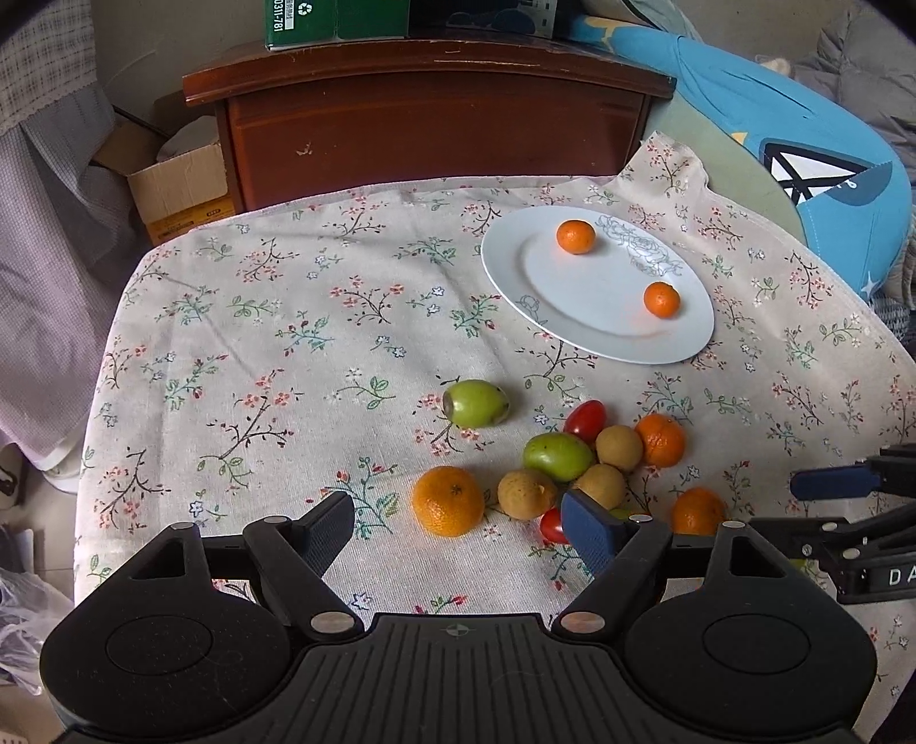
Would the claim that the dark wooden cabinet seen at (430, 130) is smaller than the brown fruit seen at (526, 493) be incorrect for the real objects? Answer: Yes
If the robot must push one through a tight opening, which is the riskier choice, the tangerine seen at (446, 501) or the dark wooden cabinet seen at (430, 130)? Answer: The dark wooden cabinet
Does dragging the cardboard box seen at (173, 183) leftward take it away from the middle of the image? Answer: Yes
